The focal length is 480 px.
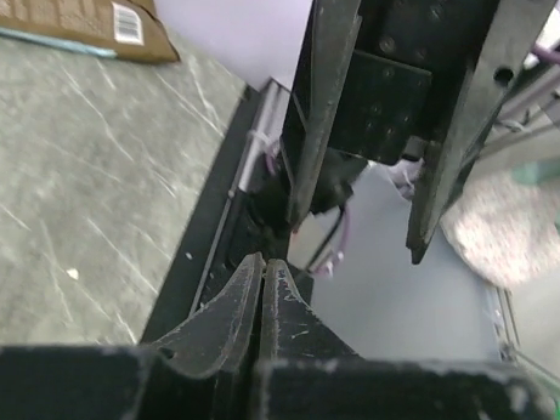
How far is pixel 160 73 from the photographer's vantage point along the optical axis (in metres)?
0.611

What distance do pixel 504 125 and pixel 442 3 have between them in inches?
23.52

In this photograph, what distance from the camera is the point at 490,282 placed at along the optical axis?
85.5 cm

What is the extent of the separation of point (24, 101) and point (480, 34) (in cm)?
42.3

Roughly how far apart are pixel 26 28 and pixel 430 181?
0.473 m

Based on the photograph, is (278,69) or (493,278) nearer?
(278,69)

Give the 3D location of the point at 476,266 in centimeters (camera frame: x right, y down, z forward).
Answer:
(34.7, 10.0, 82.9)

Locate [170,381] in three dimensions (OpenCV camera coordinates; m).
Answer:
(-0.009, 0.015, 0.041)

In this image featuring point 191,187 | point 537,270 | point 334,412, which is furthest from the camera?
point 537,270

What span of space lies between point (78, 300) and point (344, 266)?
13.45 inches

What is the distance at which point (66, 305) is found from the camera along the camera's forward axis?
376 millimetres

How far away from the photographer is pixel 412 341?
0.621 meters

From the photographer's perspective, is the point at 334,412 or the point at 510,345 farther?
the point at 510,345

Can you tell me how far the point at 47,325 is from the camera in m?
0.359

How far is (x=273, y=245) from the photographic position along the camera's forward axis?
1.795 ft

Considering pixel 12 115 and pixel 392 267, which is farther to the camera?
pixel 392 267

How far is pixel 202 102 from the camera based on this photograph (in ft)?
2.074

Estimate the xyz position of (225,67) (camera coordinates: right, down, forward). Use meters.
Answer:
(-0.082, -0.214, 0.715)

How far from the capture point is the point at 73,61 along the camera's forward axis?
52.8cm

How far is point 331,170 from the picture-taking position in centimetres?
45.4

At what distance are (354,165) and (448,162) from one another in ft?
0.965

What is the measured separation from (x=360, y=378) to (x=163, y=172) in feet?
1.659

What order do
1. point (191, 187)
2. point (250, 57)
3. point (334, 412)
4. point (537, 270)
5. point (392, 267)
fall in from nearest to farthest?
point (334, 412)
point (191, 187)
point (392, 267)
point (250, 57)
point (537, 270)
